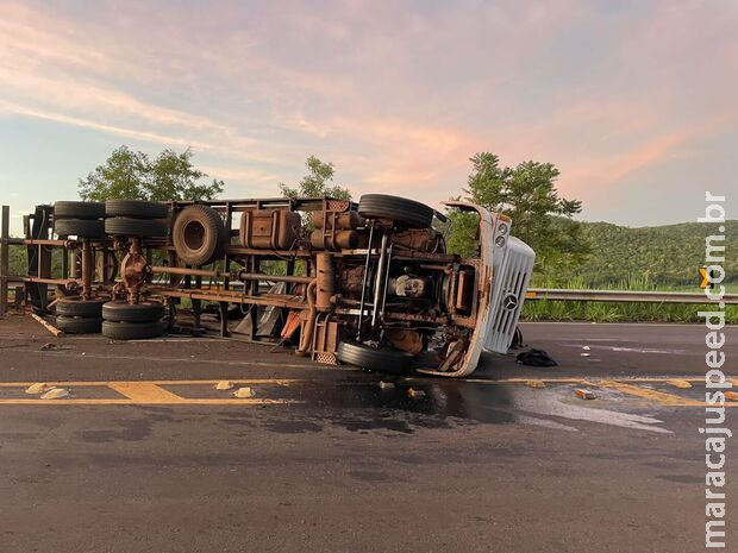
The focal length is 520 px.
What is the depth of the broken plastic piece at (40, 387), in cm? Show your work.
Edges: (26, 388), (50, 387)
Physical span ≈ 24.3 cm
Apparent span = √((50 − 26)² + (388 − 387)²) = 24 px
Distance from the camera = focal length × physical span ÷ apparent span = 520 × 24.3 ÷ 24 = 526.5 cm
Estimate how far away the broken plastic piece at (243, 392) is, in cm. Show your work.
Edges: (233, 393), (255, 393)
Physical span ≈ 22.0 cm
Apparent span = 255 − 233 = 22 px
Distance from the camera = focal length × physical span ÷ apparent span = 520 × 22.0 ÷ 22 = 520.0 cm
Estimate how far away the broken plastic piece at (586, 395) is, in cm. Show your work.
Edges: (574, 393), (596, 395)
Physical span ≈ 23.2 cm
Apparent span = √((596 − 574)² + (395 − 393)²) = 22 px
Distance from the camera = focal length × physical span ÷ apparent span = 520 × 23.2 ÷ 22 = 548.4 cm
